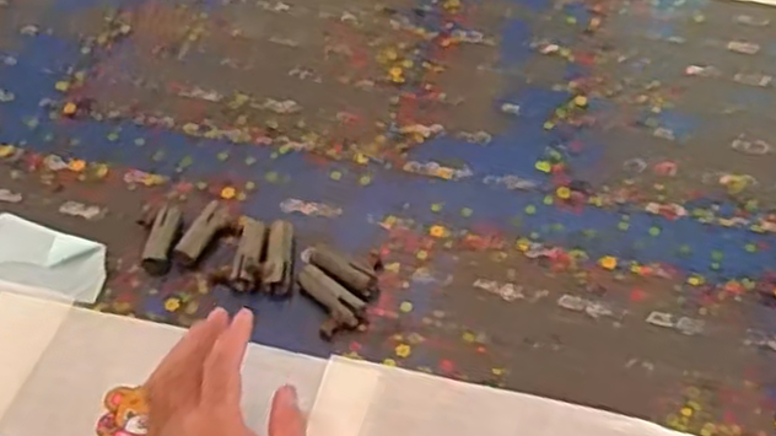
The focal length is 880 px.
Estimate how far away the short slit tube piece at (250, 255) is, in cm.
76.5
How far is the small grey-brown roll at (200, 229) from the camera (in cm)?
78.2
